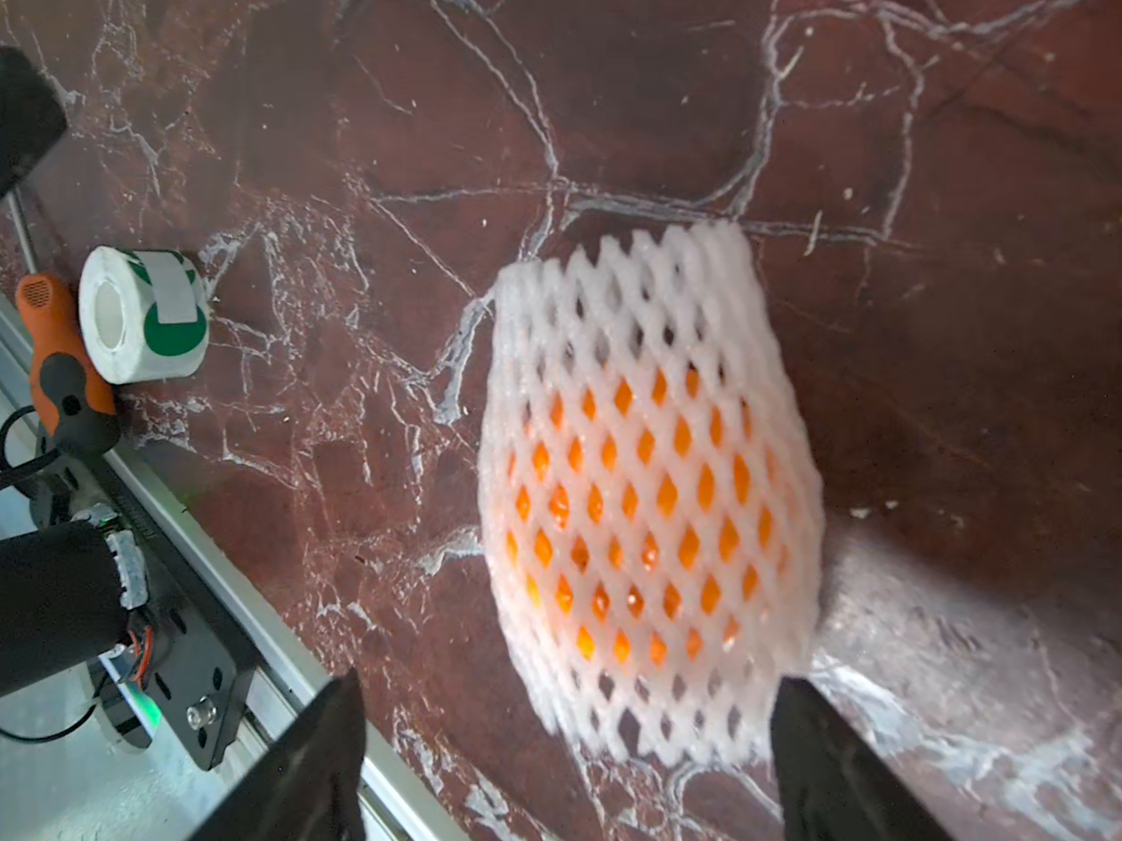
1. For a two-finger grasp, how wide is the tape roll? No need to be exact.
I'd estimate 0.06m.
